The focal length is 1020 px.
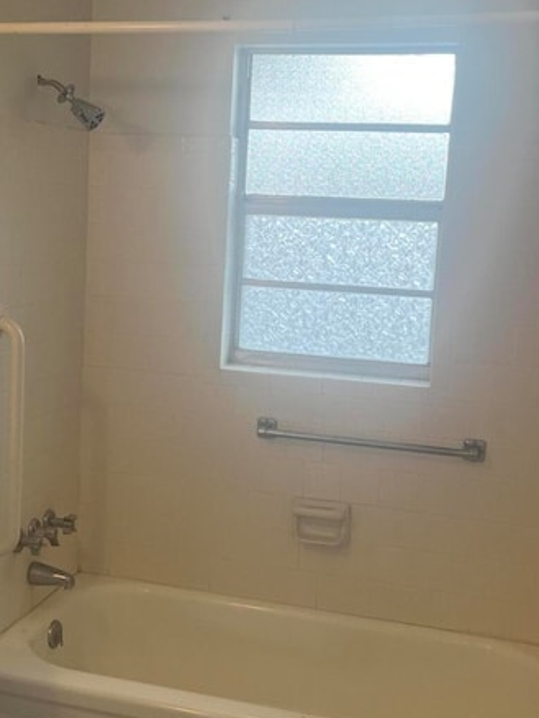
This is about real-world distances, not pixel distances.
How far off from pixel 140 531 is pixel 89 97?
1365mm

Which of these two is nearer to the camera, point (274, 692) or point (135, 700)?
point (135, 700)

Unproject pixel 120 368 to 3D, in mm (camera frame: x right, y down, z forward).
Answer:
(-468, 28, 3174)

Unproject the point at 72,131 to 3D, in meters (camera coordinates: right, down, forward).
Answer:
(-0.58, -0.67, 2.98)

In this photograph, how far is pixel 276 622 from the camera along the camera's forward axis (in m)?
3.12

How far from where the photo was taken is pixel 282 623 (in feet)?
10.2

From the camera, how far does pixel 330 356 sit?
3.16 meters

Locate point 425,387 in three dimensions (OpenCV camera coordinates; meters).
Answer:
(0.44, 0.08, 2.99)

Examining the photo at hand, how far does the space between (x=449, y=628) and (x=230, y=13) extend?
1.90m

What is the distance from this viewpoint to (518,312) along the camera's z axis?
2898 mm

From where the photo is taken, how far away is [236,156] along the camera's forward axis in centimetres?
310

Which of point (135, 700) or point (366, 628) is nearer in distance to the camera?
point (135, 700)

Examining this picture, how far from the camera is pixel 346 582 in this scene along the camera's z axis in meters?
3.10

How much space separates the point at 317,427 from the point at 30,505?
2.87 feet

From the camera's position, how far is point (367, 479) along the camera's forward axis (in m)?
3.05

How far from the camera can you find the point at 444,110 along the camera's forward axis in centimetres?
300

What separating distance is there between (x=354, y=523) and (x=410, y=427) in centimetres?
34

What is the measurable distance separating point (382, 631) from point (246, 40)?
5.83ft

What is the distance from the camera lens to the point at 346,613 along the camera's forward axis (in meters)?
3.11

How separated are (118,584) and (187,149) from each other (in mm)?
1373
